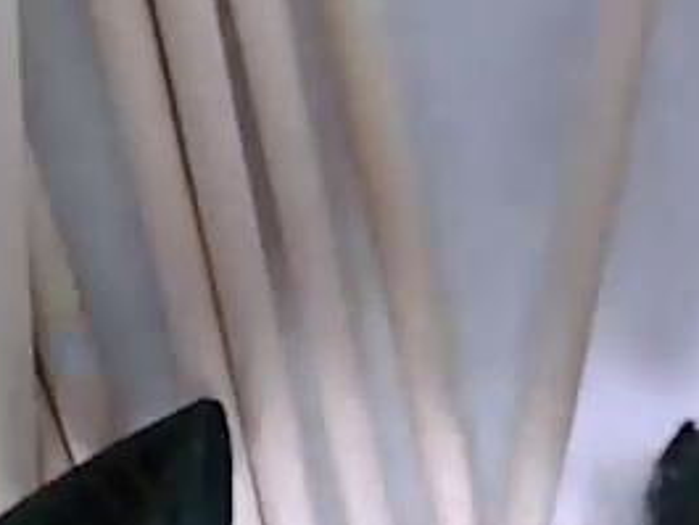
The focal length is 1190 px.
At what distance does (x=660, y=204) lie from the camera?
153mm

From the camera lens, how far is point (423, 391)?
0.148 m

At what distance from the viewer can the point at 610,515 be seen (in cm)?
16.6

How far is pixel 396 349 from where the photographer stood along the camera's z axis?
0.486 feet

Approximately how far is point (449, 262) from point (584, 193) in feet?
0.060

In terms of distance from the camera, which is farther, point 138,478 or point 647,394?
point 647,394

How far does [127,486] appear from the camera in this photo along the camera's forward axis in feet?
0.373

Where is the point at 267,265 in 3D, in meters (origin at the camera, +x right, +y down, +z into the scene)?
(-0.010, 0.000, 0.141)

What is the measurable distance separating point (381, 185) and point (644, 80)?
0.035 metres

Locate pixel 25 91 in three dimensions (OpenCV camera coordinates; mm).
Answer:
(-35, -19, 128)

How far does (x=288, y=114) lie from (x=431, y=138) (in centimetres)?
1.9

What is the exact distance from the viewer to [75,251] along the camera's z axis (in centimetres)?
13.5

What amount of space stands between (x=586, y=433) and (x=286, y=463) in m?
0.041

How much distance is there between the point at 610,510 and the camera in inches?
6.51

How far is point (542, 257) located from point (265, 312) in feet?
0.118

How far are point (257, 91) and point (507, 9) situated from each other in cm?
3.1

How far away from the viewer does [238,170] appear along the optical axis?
134mm

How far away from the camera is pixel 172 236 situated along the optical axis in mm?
134

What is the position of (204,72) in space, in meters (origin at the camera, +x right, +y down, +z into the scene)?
(-0.016, -0.021, 0.129)
